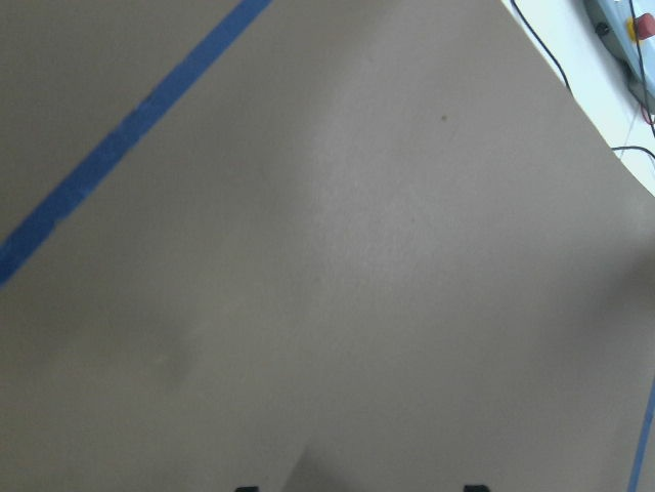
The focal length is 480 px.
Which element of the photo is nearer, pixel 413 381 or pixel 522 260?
pixel 413 381

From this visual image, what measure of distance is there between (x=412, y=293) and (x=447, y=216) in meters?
0.055

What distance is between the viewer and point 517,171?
0.324 meters

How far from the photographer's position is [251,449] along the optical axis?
0.207m

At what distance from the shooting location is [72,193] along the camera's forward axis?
7.26 inches

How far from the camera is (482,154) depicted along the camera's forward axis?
0.308 metres

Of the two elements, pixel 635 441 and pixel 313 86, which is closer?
pixel 313 86

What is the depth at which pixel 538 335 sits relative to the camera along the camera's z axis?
0.314m

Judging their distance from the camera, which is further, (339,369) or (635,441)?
(635,441)

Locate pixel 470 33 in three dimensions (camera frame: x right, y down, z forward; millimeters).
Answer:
(95, -144, 317)

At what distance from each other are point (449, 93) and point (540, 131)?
0.294ft

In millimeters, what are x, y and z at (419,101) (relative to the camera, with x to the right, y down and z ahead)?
(55, -88, 285)

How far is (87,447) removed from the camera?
0.176m

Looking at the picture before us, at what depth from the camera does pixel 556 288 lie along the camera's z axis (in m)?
0.330

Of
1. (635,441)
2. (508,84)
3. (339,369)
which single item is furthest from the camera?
(635,441)

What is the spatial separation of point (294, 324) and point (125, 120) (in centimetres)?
11.6

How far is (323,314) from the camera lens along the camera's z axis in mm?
234

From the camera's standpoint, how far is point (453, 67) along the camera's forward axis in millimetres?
305

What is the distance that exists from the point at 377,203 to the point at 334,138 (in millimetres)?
42

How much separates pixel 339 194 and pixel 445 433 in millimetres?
144

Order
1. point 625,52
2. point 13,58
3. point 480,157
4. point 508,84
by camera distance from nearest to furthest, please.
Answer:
point 13,58
point 480,157
point 508,84
point 625,52

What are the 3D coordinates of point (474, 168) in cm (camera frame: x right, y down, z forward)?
(9.3, -5.1, 30.3)

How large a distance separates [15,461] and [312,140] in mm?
182
